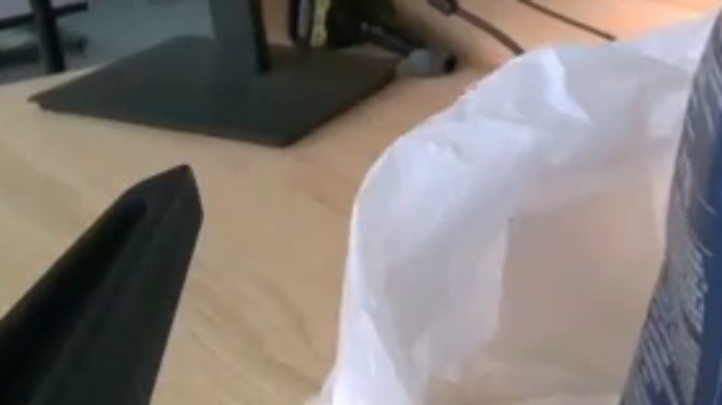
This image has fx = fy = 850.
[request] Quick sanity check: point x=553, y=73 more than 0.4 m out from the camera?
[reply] No
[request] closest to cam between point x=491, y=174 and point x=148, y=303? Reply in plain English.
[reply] It looks like point x=148, y=303 is nearer.
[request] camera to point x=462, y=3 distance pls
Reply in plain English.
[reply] I'd say 0.709 m.
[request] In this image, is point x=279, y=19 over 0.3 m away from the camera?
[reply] Yes
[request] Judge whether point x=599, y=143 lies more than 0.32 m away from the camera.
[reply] No
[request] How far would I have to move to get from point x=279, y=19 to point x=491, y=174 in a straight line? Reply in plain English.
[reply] Somewhere around 0.619 m.
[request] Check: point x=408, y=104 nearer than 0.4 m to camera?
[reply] No
